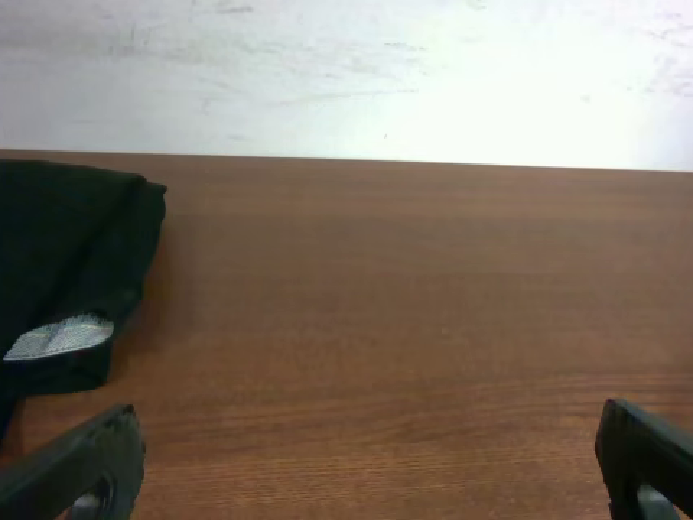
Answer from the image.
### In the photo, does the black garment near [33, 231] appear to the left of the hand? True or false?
True

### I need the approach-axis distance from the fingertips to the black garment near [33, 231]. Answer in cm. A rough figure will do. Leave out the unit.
22

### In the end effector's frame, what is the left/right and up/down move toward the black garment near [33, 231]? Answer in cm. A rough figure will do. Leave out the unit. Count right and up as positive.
(-23, -5)

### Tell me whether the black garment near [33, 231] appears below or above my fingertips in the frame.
Above

